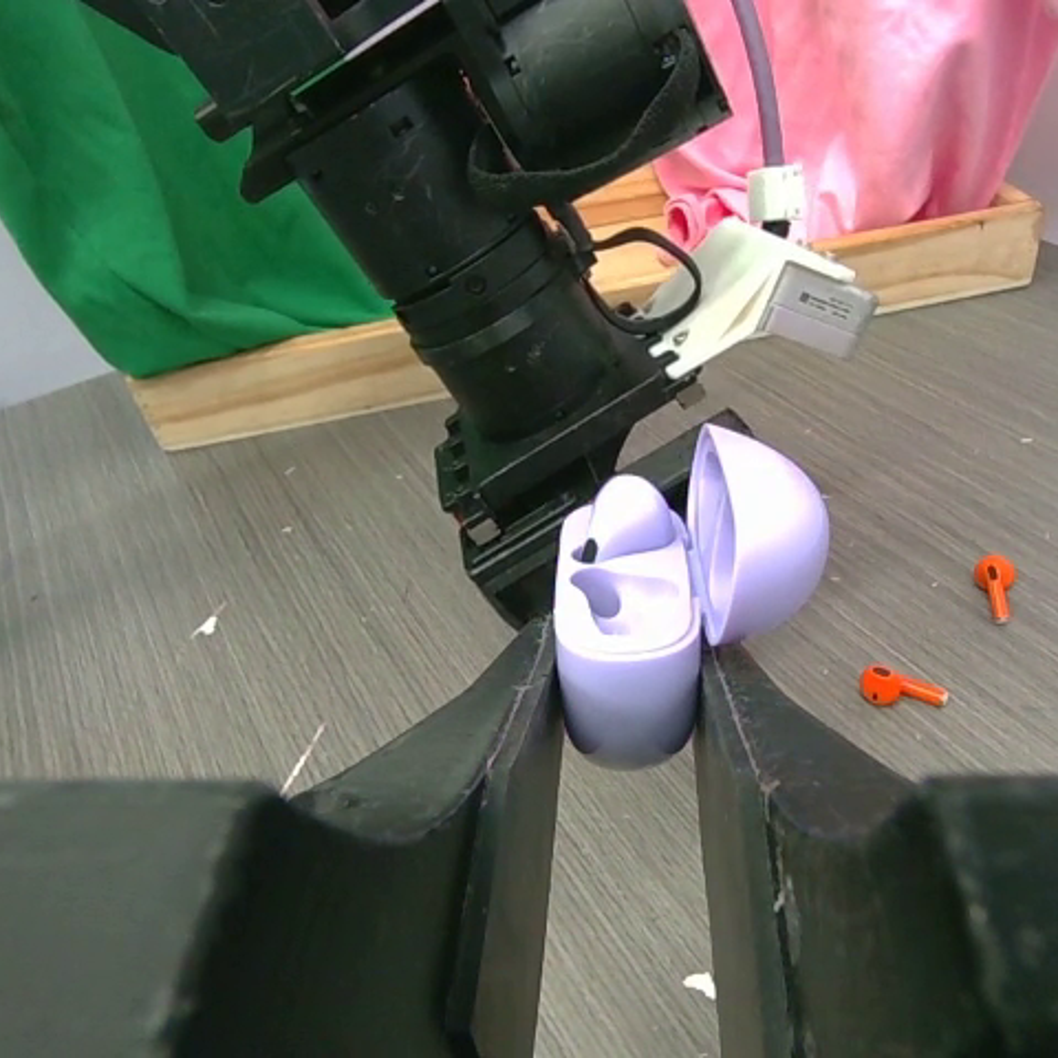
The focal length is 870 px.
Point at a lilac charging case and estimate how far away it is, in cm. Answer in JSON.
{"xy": [660, 583], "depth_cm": 12.5}
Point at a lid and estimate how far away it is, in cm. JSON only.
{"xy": [757, 516], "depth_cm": 11.3}
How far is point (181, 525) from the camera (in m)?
0.465
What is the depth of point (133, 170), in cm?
42.9
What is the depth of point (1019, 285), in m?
0.570
